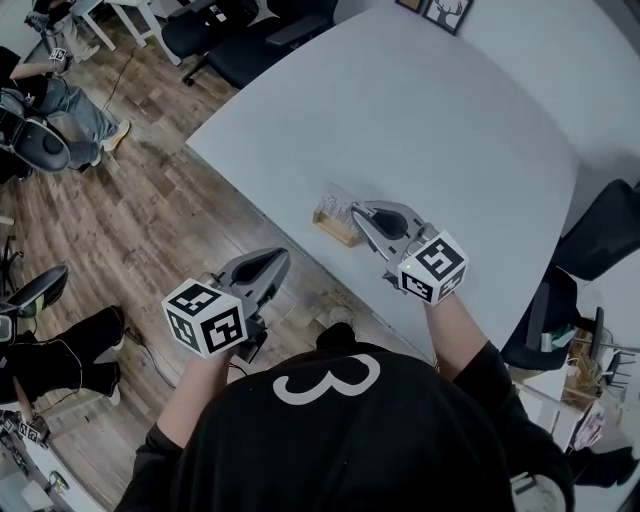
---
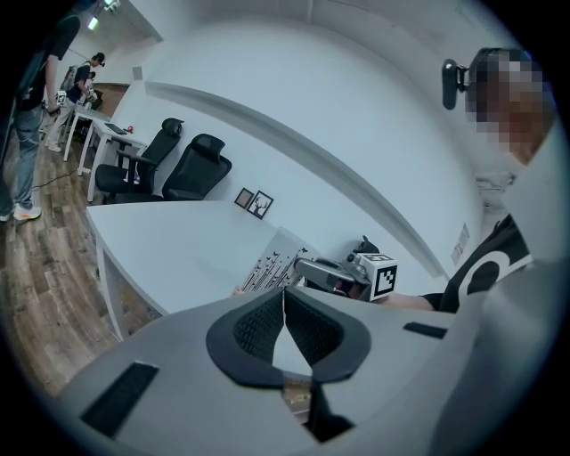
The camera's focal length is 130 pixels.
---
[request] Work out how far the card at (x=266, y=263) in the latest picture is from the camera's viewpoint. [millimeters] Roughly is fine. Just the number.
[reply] 229
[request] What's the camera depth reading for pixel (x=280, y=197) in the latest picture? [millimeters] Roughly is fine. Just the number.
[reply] 1085
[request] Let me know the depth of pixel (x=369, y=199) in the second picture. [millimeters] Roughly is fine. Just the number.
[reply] 1055
